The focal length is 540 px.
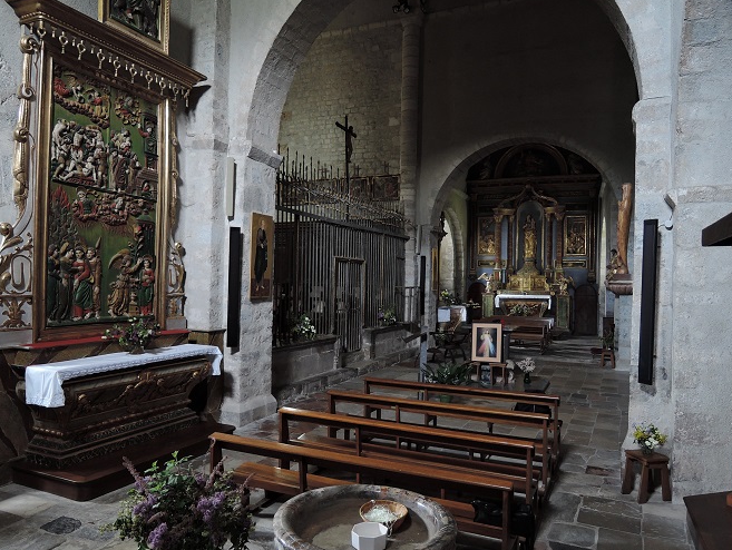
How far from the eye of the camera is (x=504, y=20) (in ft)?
42.4

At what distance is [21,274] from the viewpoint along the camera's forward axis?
450 cm

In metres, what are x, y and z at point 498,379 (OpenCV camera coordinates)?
(1.88, 1.48, 7.75)

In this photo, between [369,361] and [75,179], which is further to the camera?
[369,361]

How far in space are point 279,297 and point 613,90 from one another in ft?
28.3

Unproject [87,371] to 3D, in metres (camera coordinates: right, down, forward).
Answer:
(-2.27, 0.78, 4.40)

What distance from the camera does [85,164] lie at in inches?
200

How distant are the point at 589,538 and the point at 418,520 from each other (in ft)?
6.04

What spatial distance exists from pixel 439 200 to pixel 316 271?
524 centimetres

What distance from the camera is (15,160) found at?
448 cm

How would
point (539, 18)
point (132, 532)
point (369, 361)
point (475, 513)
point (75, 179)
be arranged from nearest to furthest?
point (132, 532), point (475, 513), point (75, 179), point (369, 361), point (539, 18)

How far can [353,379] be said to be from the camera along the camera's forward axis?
31.3 feet

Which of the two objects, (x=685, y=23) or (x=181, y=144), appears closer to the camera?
(x=685, y=23)

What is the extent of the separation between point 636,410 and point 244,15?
19.8 feet

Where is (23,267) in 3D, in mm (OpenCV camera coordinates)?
(-2857, -60, 4519)

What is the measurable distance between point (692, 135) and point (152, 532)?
4.41 meters

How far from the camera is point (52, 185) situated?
187 inches

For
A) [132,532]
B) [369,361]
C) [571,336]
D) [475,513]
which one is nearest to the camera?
[132,532]

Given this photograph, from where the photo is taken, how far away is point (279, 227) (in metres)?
9.37

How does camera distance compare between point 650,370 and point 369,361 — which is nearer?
point 650,370

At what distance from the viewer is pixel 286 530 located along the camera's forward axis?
2.24 metres

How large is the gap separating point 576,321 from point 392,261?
28.5 feet

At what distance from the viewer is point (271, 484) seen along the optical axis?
372cm
